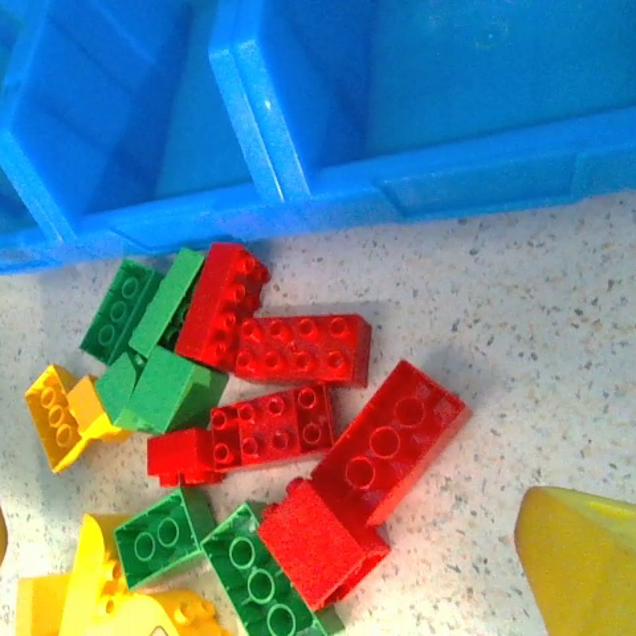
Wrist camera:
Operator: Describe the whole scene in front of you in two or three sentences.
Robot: A loose pile of red, green and yellow toy building bricks lies on a pale speckled surface. Behind it is a blue plastic container split into compartments. Yellow gripper fingertips show at the edges of the view.
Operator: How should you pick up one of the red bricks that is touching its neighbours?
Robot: Close your fingers gently on two opposite flat sides and lift straight up so the neighbouring bricks aren't dragged along.
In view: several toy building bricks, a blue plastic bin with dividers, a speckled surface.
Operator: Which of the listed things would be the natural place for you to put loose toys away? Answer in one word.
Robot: Bin
Operator: what sideways move puts the gripper in line with the red bricks located at x=289, y=351? Reply in plain English.
Robot: Just about 1.6 cm to the right.
